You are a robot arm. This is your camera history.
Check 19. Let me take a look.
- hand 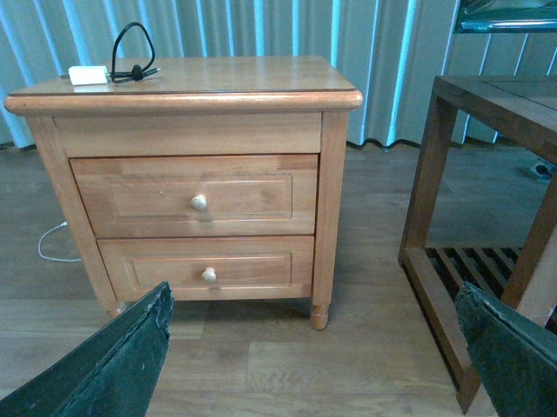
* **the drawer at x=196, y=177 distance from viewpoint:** 530mm
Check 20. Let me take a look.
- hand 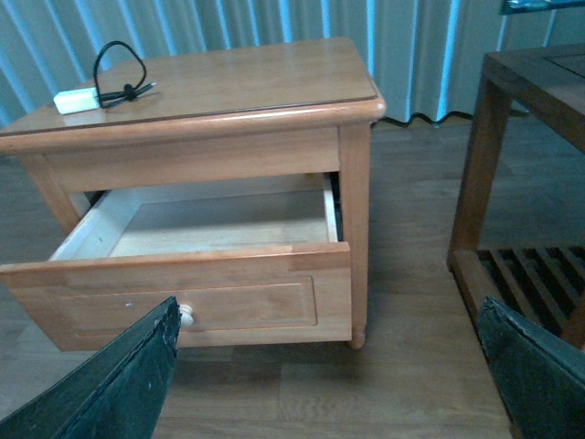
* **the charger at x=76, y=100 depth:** 471mm
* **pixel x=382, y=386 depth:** 650mm
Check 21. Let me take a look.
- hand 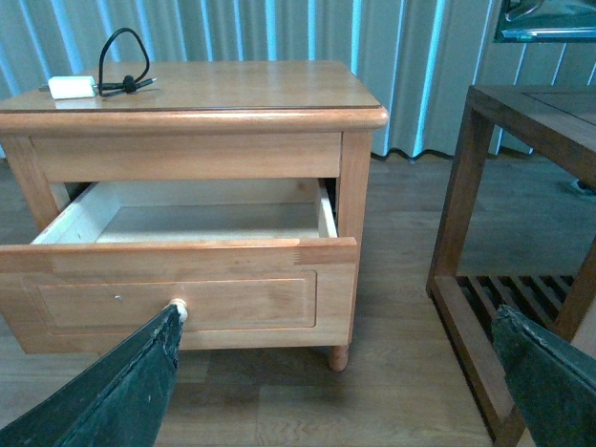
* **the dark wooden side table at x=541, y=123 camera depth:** 472mm
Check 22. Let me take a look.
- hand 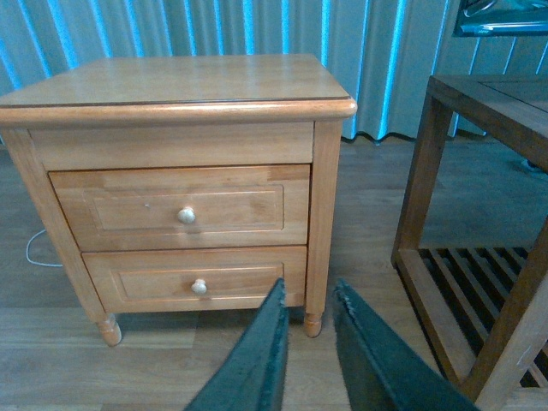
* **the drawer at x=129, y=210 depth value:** 514mm
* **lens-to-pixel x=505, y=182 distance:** 1314mm
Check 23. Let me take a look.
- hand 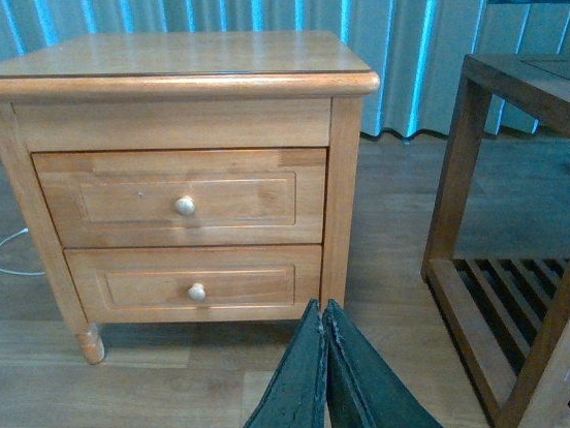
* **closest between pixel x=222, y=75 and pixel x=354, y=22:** pixel x=222, y=75
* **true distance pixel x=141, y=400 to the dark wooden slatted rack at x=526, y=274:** 773mm
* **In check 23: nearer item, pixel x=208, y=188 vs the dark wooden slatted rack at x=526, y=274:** pixel x=208, y=188
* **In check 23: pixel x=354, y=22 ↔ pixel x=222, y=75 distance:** 1188mm
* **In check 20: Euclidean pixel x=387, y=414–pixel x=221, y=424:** 285mm
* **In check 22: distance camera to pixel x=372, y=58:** 1467mm
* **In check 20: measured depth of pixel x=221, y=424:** 628mm
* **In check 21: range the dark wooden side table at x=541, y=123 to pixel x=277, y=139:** 329mm
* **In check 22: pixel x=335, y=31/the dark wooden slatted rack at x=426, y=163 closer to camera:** the dark wooden slatted rack at x=426, y=163
